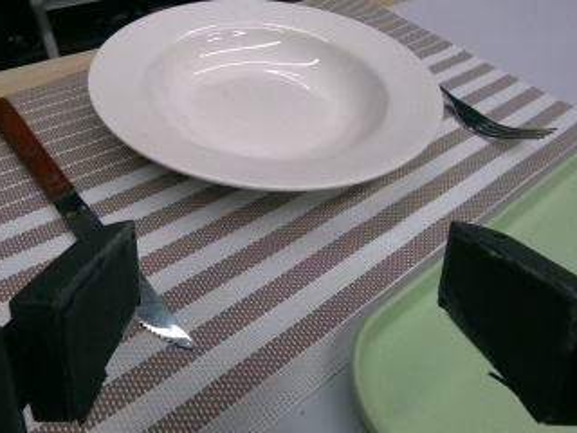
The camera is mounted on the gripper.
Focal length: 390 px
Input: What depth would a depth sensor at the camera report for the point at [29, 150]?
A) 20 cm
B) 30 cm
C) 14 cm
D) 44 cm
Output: A
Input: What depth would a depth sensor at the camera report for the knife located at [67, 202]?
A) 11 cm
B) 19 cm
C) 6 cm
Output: B
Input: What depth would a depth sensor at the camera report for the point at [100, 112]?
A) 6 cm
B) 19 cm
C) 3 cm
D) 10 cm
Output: B
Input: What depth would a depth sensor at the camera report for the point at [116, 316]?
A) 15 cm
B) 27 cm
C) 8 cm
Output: C
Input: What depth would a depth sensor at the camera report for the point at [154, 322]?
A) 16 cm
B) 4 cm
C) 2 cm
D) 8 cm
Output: A
